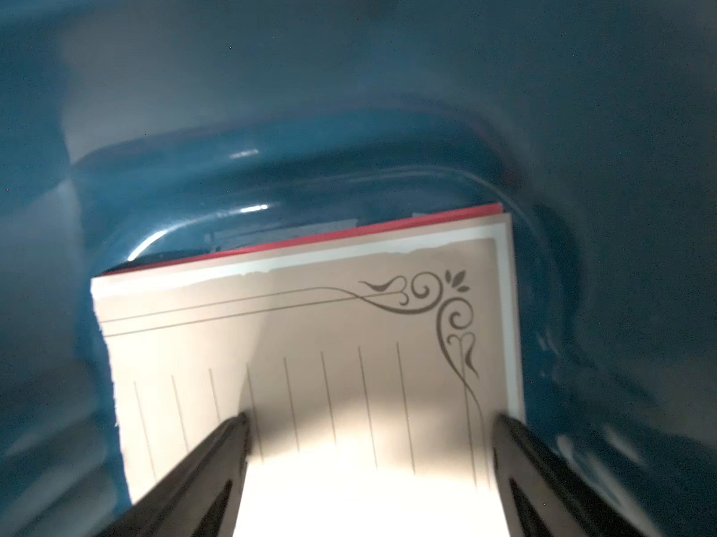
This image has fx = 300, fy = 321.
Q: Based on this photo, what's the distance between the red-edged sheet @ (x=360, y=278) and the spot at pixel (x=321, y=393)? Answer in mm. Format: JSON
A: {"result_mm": 37}
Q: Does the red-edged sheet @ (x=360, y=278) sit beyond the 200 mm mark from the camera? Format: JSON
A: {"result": false}
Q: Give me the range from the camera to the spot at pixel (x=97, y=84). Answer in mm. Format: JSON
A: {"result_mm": 83}
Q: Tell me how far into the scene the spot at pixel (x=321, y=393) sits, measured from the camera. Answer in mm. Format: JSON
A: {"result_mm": 96}
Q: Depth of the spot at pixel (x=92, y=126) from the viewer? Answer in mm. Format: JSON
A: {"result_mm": 86}
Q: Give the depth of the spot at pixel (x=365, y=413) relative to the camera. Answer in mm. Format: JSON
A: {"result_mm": 96}
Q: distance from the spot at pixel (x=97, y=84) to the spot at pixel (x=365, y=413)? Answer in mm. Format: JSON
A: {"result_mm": 115}
